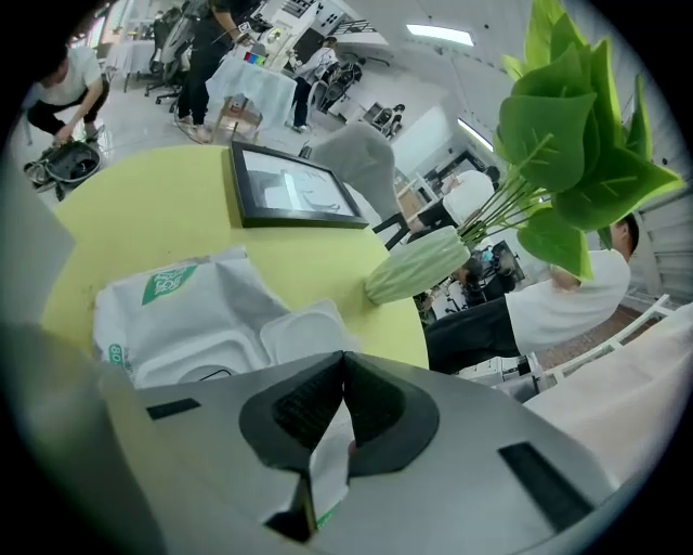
the depth at the vase? Answer: Approximately 157 millimetres
